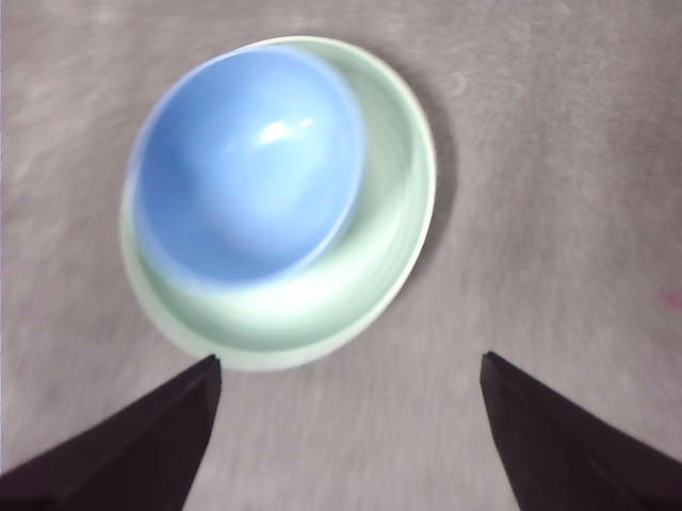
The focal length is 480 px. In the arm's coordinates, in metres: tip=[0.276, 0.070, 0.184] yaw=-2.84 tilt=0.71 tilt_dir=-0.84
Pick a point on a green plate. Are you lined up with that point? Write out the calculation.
Green plate: at (282, 324)
Where the gripper would land if it went straight down: (442, 377)
Error right in the image ≈ -0.093 m
Error up in the image ≈ 0.030 m
Image right, in the arm's axes = (cos(yaw), sin(yaw)) = (cos(-2.84), sin(-2.84)) = (-0.955, -0.297)
Image up, in the arm's axes = (-sin(yaw), cos(yaw)) = (0.297, -0.955)
Move = error right × image right + error up × image up = -0.093 × (-0.955, -0.297) + 0.030 × (0.297, -0.955) = (0.098, -0.001) m
New position = tip + move = (0.276, 0.070) + (0.098, -0.001) = (0.374, 0.069) m
Length of the move = √(0.098² + (-0.001)²) = 0.098 m
Lined up (within 0.02 m)? 0.098 ≥ 0.02, so no
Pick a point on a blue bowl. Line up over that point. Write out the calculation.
Blue bowl: at (247, 160)
Where the gripper would land if it went straight down: (442, 377)
Error right in the image ≈ -0.123 m
Error up in the image ≈ 0.143 m
Image right, in the arm's axes = (cos(yaw), sin(yaw)) = (cos(-2.84), sin(-2.84)) = (-0.955, -0.297)
Image up, in the arm's axes = (-sin(yaw), cos(yaw)) = (0.297, -0.955)
Move = error right × image right + error up × image up = -0.123 × (-0.955, -0.297) + 0.143 × (0.297, -0.955) = (0.160, -0.100) m
New position = tip + move = (0.276, 0.070) + (0.160, -0.100) = (0.436, -0.030) m
Length of the move = √(0.160² + (-0.100)²) = 0.189 m
Already lined up (within 0.02 m)? 0.189 ≥ 0.02, so no
